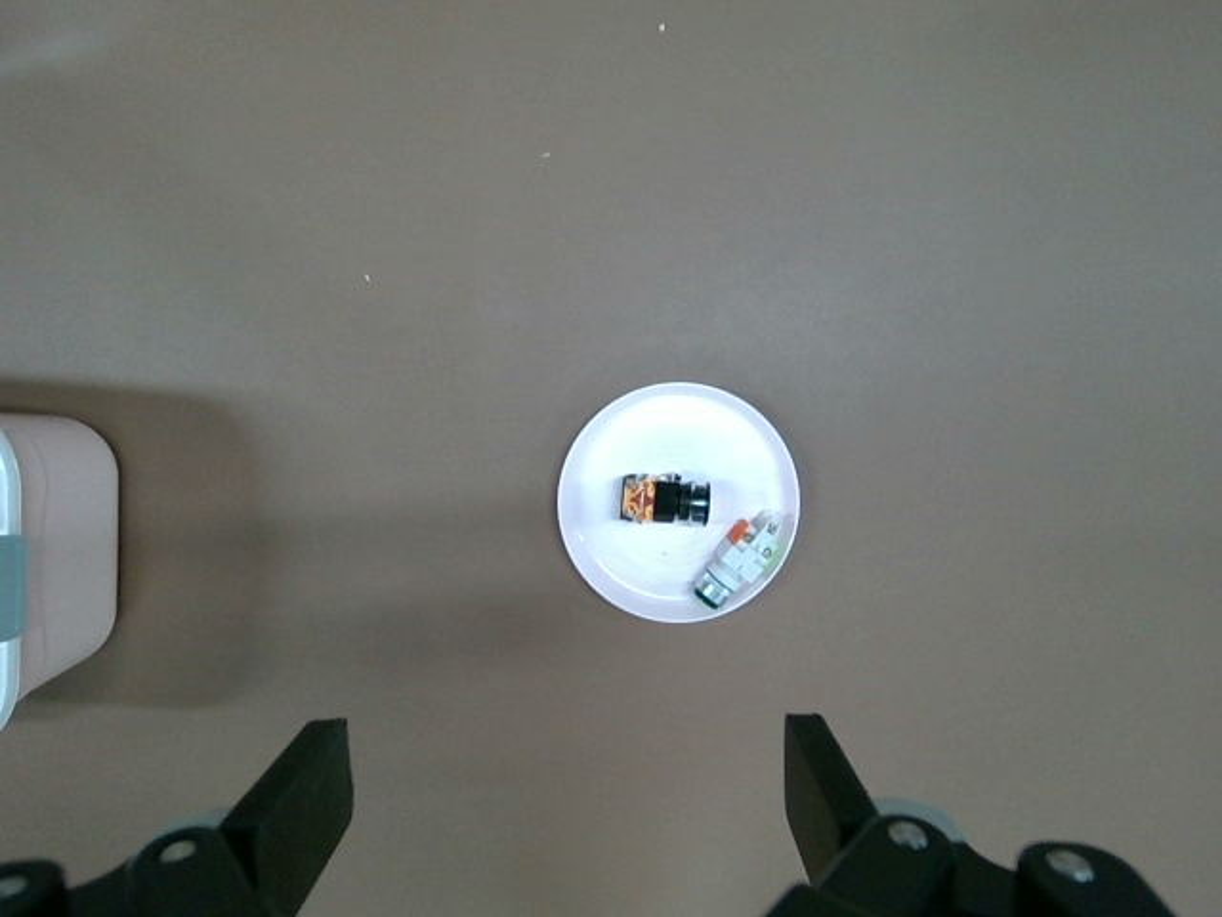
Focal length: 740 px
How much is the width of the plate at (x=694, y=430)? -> approximately 7.3 in
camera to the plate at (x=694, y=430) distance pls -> approximately 22.5 in
